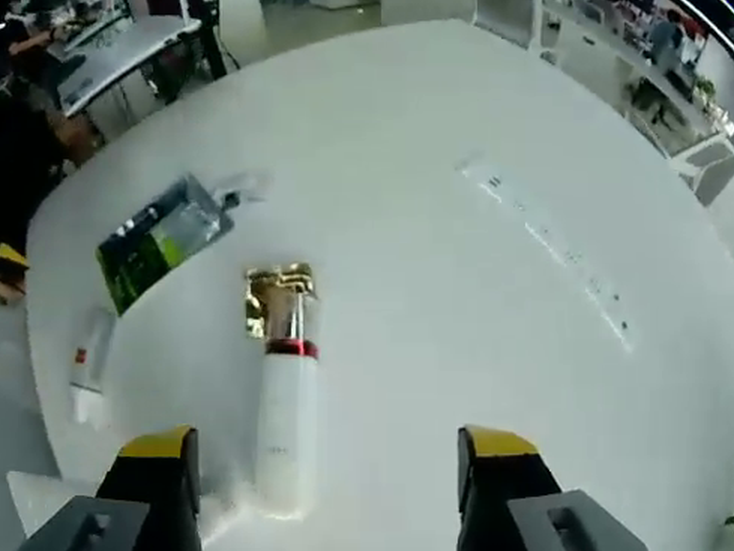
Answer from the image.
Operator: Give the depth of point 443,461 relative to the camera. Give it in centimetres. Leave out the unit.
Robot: 21.3
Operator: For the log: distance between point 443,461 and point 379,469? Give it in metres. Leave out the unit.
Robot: 0.051
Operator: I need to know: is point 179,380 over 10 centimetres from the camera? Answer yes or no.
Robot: yes
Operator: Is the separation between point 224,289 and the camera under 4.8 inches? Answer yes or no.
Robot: no
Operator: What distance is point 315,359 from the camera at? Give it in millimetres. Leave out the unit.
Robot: 219
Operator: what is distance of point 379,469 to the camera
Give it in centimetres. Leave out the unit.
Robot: 21.0
